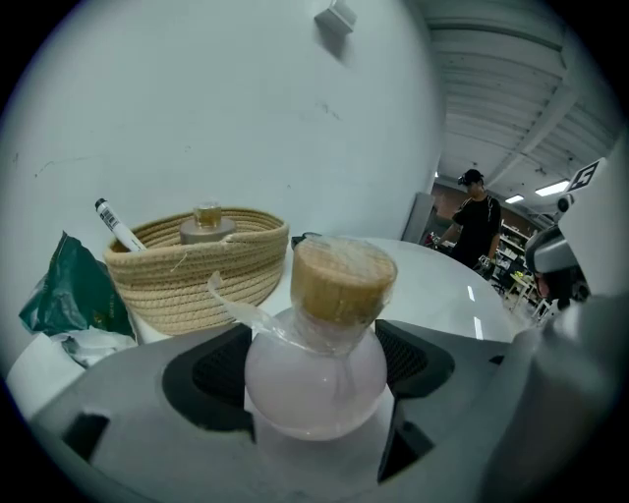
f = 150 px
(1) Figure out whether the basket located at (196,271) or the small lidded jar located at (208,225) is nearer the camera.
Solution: basket
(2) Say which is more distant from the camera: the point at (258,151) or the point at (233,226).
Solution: point at (258,151)
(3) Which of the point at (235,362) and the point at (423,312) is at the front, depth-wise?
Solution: point at (235,362)
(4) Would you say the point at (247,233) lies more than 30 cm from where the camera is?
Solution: Nope
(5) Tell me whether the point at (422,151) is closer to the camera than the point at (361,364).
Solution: Nope
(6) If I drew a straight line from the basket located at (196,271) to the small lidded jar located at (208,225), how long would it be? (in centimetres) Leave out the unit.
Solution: 6.4
